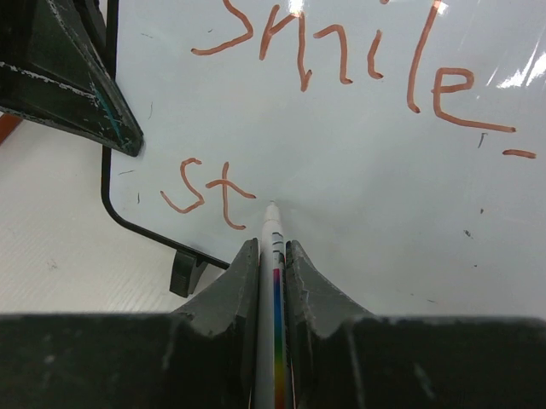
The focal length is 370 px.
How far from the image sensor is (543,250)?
174 millimetres

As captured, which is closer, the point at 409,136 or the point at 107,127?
the point at 409,136

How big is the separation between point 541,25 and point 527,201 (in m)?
0.074

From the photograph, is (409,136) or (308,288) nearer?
(308,288)

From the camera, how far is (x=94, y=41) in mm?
195

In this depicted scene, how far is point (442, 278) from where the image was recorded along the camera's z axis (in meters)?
0.196

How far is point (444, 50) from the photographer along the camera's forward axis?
0.496ft

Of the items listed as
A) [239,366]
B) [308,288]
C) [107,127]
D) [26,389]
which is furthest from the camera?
[107,127]

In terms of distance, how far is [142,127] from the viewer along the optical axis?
0.691 ft

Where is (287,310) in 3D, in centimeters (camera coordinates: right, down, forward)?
(0.4, 3.2, 11.2)

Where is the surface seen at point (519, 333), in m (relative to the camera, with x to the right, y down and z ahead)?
(0.022, 0.012, 0.033)

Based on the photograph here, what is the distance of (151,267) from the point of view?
253 millimetres

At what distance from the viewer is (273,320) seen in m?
0.105

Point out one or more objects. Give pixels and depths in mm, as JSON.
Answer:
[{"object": "marker", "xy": [272, 220], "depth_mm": 172}]

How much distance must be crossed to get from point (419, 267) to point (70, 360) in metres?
0.192

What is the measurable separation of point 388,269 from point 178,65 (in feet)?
0.511

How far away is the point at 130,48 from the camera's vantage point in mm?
192

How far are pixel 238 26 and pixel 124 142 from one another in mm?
92
